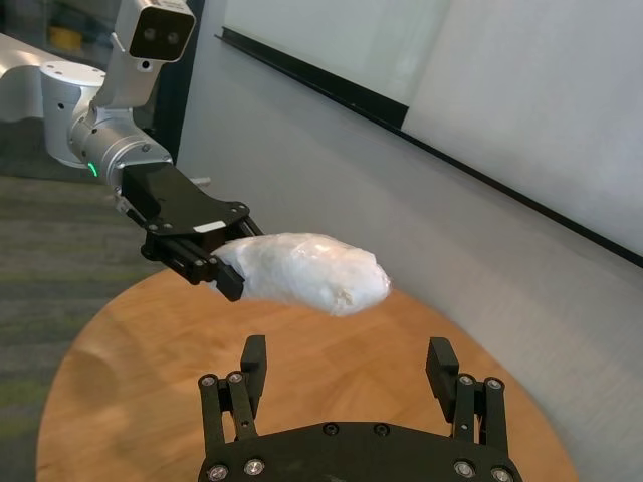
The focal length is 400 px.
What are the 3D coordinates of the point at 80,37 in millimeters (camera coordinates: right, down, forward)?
(-1543, -1320, 2515)

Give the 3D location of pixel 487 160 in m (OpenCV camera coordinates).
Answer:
(0.265, -0.133, 0.630)

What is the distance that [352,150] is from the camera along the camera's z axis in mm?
964

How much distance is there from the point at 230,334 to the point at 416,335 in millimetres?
294

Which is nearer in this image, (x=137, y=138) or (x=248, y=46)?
(x=137, y=138)

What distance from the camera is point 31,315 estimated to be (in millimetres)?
1409

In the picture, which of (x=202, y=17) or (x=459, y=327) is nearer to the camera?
(x=459, y=327)

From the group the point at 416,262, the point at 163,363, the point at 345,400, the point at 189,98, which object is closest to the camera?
the point at 163,363

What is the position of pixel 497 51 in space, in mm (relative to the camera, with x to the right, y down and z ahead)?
(277, -302, 618)

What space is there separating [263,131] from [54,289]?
1.045 meters

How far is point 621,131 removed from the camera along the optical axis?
479 millimetres

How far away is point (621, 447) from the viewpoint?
1.599ft

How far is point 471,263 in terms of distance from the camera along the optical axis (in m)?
0.676

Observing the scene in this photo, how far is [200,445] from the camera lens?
358 millimetres

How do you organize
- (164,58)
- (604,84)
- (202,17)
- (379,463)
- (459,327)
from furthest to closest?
1. (202,17)
2. (459,327)
3. (604,84)
4. (164,58)
5. (379,463)

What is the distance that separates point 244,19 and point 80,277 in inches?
50.03

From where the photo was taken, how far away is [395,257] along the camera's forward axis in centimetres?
83.0

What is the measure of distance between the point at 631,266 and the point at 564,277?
8.1 centimetres

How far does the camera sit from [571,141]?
20.73 inches

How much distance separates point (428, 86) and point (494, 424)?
72.1 centimetres

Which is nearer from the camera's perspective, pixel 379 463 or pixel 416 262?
pixel 379 463

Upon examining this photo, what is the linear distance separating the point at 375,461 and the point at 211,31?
2239 mm

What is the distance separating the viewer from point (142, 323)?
0.466 meters
